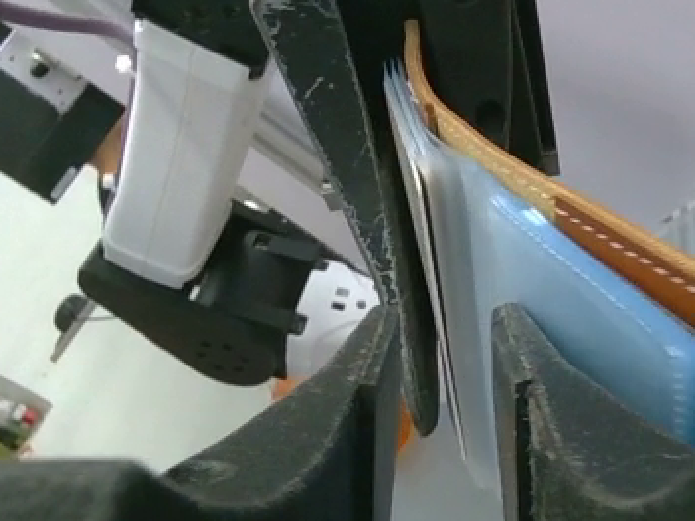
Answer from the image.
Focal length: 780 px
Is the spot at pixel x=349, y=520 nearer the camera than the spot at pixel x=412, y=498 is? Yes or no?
Yes
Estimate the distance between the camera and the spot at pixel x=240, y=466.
7.6 cm
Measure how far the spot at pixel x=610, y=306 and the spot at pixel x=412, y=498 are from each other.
79.3 cm
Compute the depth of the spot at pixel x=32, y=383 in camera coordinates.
266.5 cm
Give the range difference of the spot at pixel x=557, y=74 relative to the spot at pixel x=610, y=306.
55.4 cm
